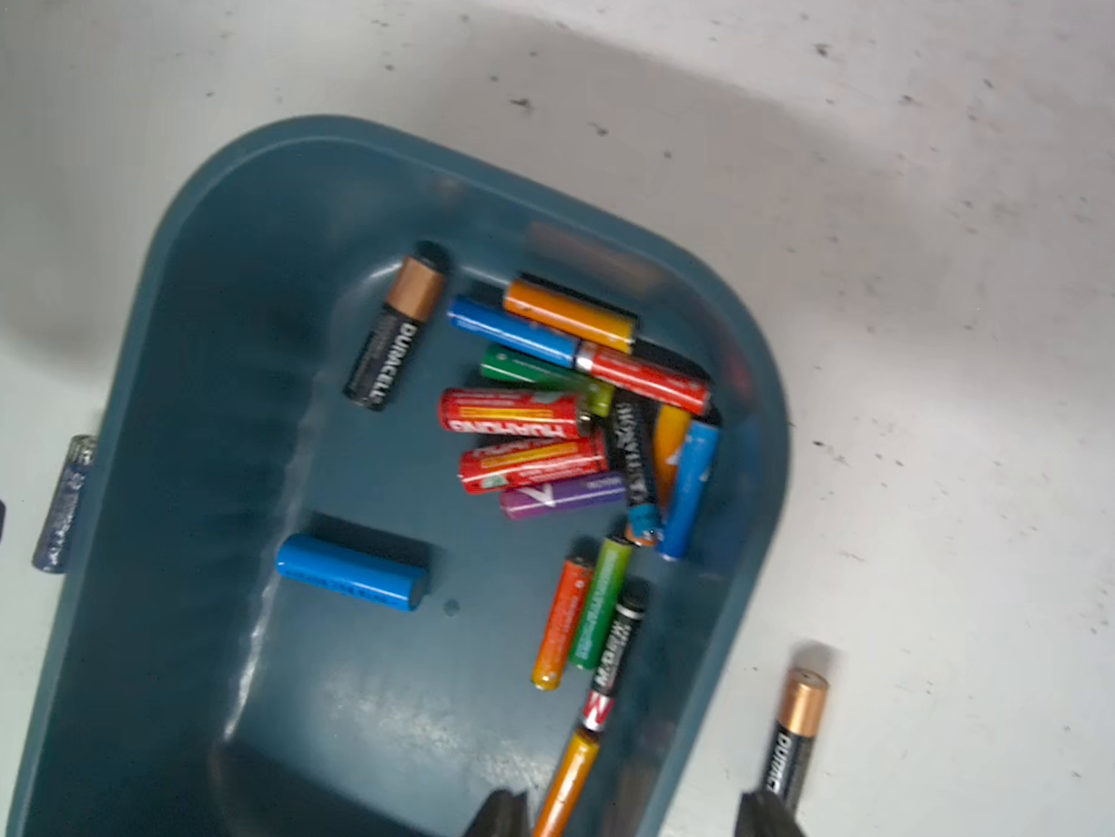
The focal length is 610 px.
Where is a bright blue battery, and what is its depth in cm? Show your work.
Location: (485, 321)
Edges: (449, 308), (575, 353)
Apparent size = √((575 - 449)² + (353 - 308)²) = 134 px
Actual size ≈ 4.3 cm
Depth = focal length × actual size / apparent size = 610 × 4.3 / 134 = 19.6 cm
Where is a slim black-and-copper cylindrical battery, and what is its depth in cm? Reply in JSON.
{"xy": [807, 689], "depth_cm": 19.6}
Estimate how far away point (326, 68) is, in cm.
20.0
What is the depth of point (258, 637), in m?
0.22
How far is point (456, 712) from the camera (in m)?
0.22
